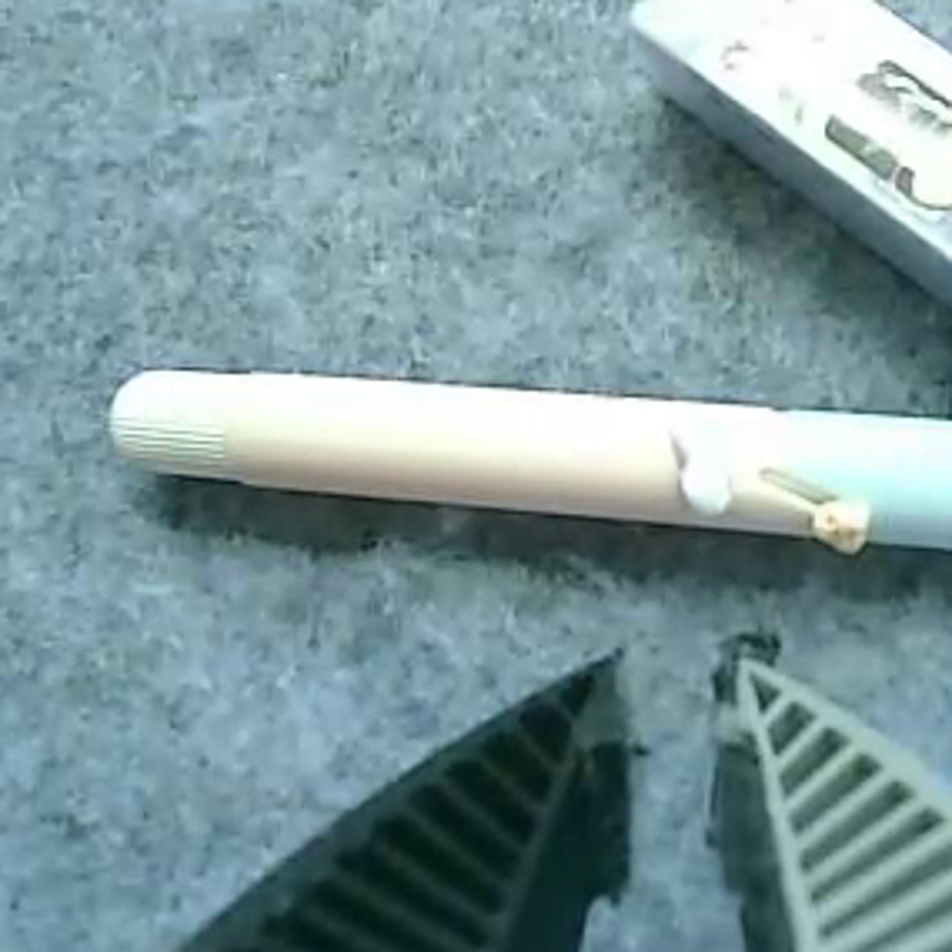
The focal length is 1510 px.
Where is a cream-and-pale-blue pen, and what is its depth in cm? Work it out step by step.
Location: (846, 479)
Opposite edges: (851, 553), (860, 416)
Apparent size = √((860 - 851)² + (553 - 416)²) = 137 px
Actual size ≈ 1.3 cm
Distance = focal length × actual size / apparent size = 1510 × 1.3 / 137 = 14.3 cm
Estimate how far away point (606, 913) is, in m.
0.154
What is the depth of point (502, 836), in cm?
11.1
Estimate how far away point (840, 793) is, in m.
0.109
